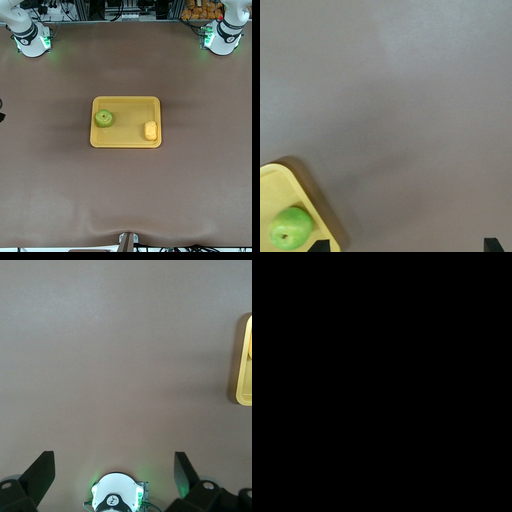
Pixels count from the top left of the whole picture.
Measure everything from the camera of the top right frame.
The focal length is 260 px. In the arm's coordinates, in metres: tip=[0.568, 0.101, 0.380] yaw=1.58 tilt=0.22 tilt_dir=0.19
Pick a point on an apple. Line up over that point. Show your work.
Apple: pixel (289, 228)
Going straight down, the gripper lands at: (409, 117)
Error right in the picture ≈ -0.241 m
Error up in the picture ≈ -0.201 m
Picture right, in the arm's axes = (cos(yaw), sin(yaw)) = (cos(1.58), sin(1.58)) = (-0.009, 1.000)
Picture up, in the arm's axes = (-sin(yaw), cos(yaw)) = (-1.000, -0.009)
Move = error right × picture right + error up × picture up = -0.241 × (-0.009, 1.000) + (-0.201) × (-1.000, -0.009) = (0.203, -0.239) m
New position = tip + move = (0.568, 0.101) + (0.203, -0.239) = (0.771, -0.138) m
Distance to move = √(0.203² + (-0.239)²) = 0.314 m
Lined up already (within 0.02 m)? 0.314 ≥ 0.02, so no
